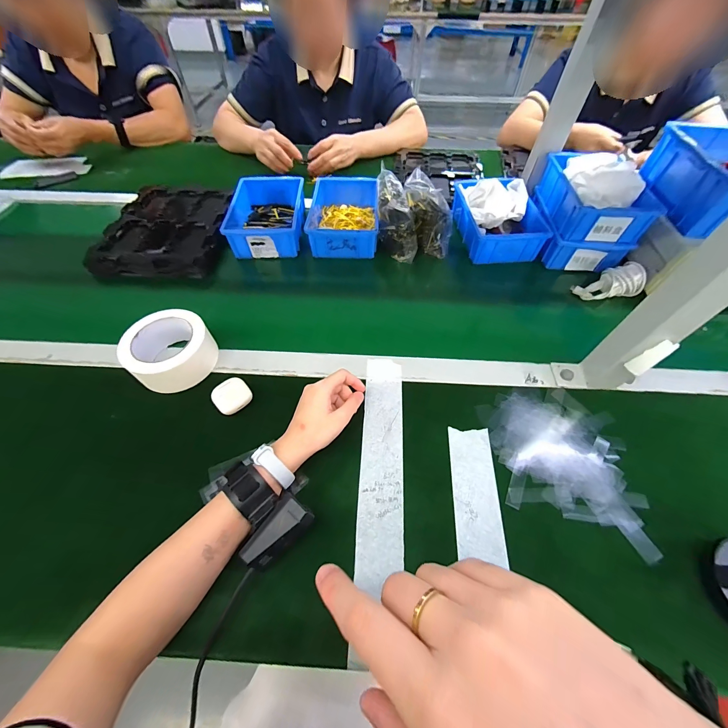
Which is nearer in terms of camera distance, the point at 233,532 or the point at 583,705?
the point at 583,705

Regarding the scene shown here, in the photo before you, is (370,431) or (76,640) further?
(370,431)

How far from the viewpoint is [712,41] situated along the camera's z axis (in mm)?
762

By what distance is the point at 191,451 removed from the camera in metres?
0.45

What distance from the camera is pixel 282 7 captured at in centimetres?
76.3

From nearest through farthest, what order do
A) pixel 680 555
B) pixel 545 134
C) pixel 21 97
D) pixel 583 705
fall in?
pixel 583 705, pixel 680 555, pixel 545 134, pixel 21 97

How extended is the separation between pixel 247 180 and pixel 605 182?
0.69 meters

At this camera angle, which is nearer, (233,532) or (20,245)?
(233,532)

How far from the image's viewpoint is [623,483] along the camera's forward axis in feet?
1.22

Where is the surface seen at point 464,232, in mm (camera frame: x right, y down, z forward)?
(206, -271, 637)

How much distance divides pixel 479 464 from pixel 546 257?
0.45 metres

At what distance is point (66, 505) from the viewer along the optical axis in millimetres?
362

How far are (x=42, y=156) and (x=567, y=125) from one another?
1.27 meters

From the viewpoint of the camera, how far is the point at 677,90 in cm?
85.3

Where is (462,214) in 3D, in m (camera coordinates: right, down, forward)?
(0.205, -0.311, 0.646)

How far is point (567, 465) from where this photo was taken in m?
0.38

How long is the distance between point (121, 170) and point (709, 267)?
1.26 m

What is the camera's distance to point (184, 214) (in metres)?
0.69

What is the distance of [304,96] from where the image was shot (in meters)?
0.93

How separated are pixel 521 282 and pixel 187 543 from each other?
0.73m

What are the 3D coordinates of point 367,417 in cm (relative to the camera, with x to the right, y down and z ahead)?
(0.4, 7.2, 41.7)

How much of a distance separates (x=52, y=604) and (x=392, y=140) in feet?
3.62

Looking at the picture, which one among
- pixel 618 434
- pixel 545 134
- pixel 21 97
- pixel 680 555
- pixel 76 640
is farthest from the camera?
pixel 21 97
